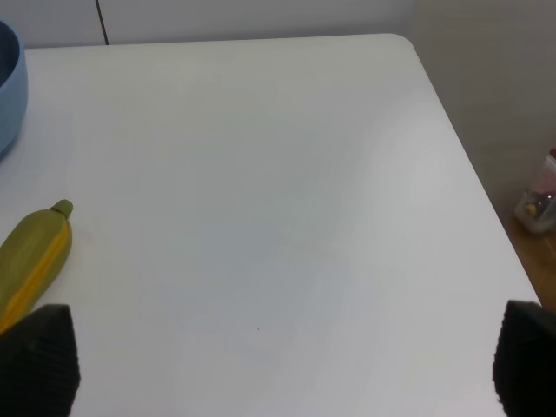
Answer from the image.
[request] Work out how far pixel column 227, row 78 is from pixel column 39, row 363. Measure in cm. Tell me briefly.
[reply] Somewhere around 57.2cm.
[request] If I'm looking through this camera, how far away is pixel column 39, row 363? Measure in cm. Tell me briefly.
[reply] 10.1cm.
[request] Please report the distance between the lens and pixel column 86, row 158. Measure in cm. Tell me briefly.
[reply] It's about 54.4cm away.
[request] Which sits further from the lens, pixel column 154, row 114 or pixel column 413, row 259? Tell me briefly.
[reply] It's pixel column 154, row 114.
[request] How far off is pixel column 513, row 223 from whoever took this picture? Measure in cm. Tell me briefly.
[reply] That's 130.5cm.
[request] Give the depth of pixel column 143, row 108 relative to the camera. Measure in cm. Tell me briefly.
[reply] 59.9cm, roughly.
